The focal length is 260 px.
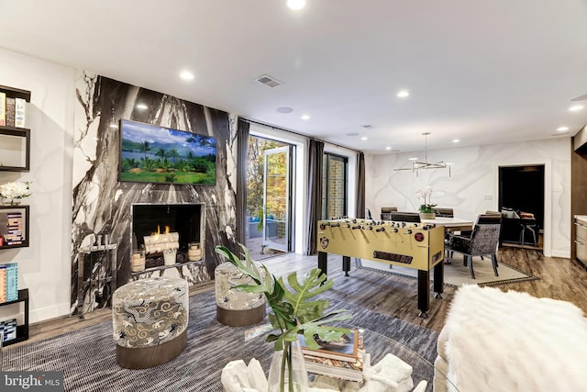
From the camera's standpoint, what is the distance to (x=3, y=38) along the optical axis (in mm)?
2271

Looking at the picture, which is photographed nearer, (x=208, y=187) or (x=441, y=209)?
(x=208, y=187)

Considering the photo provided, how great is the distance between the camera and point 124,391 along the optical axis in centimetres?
169

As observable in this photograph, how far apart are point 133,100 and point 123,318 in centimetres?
259

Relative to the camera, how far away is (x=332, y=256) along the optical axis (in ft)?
18.6

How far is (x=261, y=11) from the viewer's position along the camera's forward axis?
190cm

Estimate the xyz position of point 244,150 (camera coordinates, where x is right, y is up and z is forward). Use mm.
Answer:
(-845, 790, 4449)

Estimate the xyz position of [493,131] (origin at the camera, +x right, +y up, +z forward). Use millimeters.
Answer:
(4070, 1304, 5246)

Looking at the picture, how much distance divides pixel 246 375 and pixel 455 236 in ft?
14.6

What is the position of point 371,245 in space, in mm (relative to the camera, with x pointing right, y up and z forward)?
(1006, -636, 3314)

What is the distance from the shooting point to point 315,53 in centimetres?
246

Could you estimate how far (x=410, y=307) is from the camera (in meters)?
3.04

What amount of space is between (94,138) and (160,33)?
1568mm

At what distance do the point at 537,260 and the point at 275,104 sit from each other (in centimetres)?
616

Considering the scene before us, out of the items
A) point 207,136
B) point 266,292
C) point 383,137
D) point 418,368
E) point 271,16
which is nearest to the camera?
point 266,292

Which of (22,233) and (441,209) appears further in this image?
(441,209)

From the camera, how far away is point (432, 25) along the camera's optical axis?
2.03 meters

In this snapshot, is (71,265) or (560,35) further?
(71,265)

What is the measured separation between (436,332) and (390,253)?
0.93 m

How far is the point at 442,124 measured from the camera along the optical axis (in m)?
4.77

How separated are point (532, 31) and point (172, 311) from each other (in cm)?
364

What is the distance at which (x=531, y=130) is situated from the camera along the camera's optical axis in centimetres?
513

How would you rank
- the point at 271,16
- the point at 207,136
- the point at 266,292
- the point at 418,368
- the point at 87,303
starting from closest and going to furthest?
the point at 266,292 → the point at 418,368 → the point at 271,16 → the point at 87,303 → the point at 207,136
